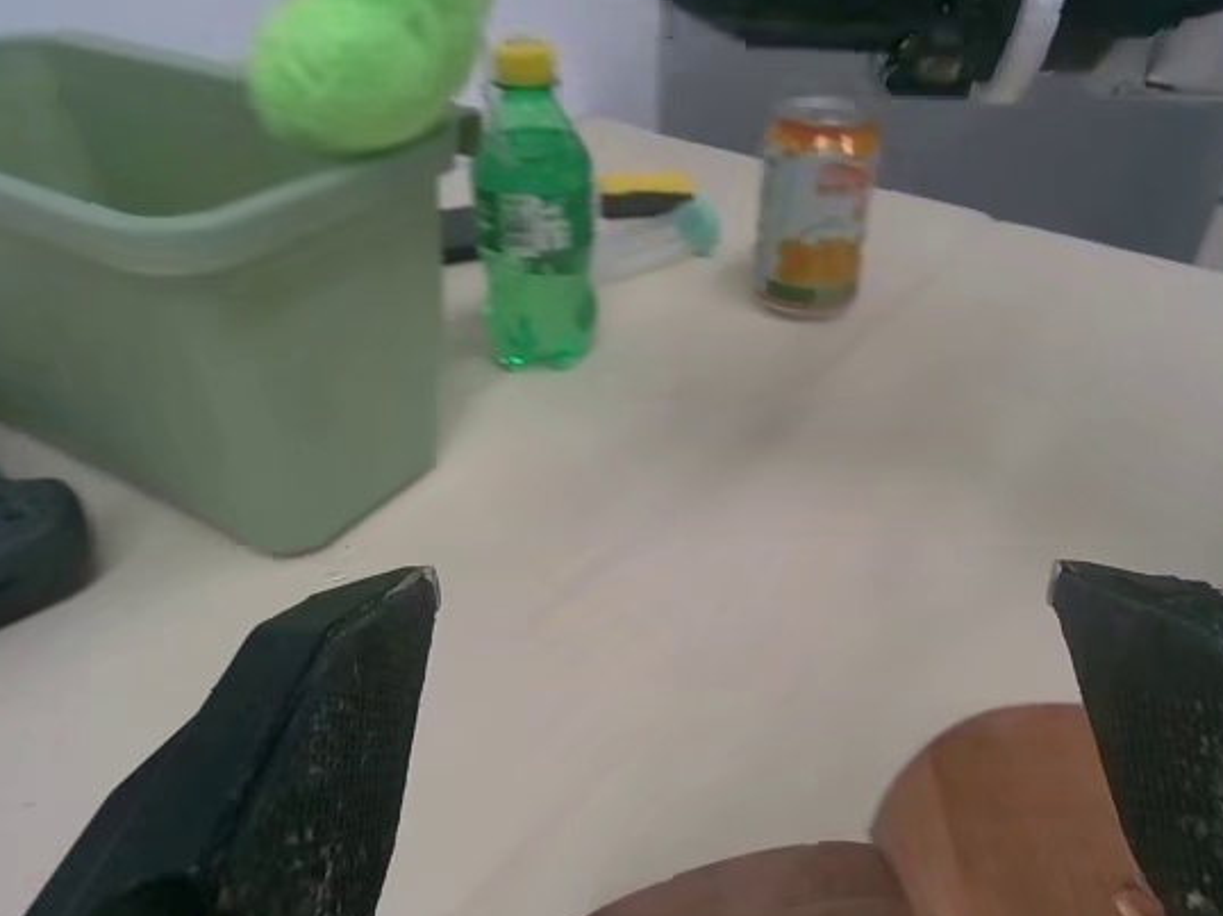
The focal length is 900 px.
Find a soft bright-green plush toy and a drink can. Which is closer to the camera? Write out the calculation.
Soft bright-green plush toy: pixel (367, 55), depth ≈ 27.6 cm
Drink can: pixel (821, 144), depth ≈ 47.0 cm
Comparison: 27.6 < 47.0
Answer: soft bright-green plush toy
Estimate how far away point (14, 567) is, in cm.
33.2
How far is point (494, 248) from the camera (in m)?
0.441
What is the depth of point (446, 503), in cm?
39.5
